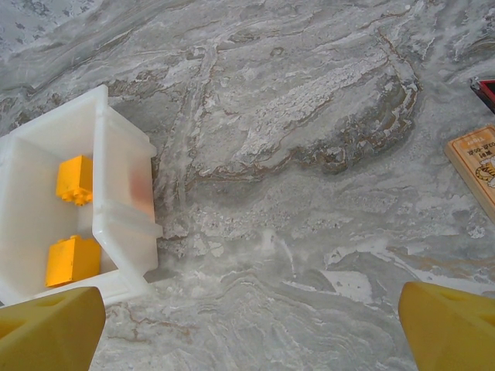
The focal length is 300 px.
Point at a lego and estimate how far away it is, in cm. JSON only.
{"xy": [74, 181], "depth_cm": 30.5}
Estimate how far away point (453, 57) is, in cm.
23.9
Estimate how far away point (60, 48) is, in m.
0.487
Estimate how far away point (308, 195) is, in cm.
24.4
